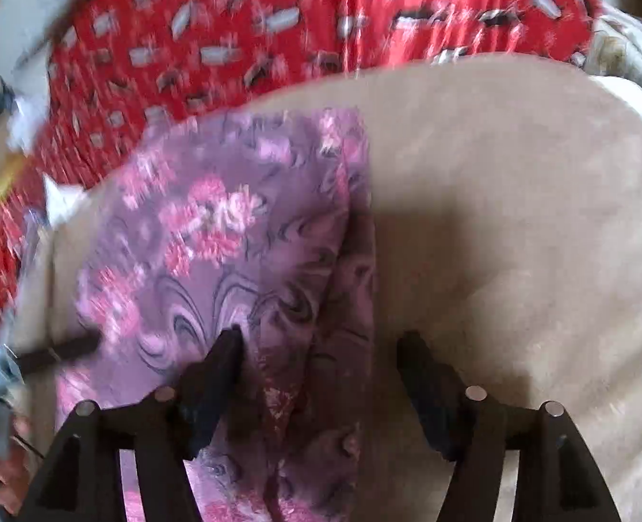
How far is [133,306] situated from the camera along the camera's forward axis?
136 millimetres

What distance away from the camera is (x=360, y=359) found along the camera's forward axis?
9.8 centimetres

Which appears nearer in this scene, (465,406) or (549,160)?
(465,406)

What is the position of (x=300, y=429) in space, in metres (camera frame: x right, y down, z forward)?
(-0.007, 0.058, 0.089)

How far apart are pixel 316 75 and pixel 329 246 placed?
0.833 ft

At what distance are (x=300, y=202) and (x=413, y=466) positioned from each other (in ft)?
0.39

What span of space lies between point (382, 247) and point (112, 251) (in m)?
0.17

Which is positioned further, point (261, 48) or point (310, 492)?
point (261, 48)

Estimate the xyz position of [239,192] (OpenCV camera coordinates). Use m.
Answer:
(-0.041, -0.034, 0.140)

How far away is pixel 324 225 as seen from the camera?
0.400 ft

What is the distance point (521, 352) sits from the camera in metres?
0.09

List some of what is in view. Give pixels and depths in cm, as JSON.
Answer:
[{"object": "beige cushion", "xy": [527, 220], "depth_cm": 10.7}]

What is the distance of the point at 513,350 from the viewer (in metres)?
0.09

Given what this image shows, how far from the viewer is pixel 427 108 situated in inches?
6.44

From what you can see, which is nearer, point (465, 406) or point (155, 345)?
point (465, 406)

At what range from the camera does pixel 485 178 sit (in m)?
0.12

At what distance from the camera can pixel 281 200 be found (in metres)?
0.13

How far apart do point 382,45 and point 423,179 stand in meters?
0.20
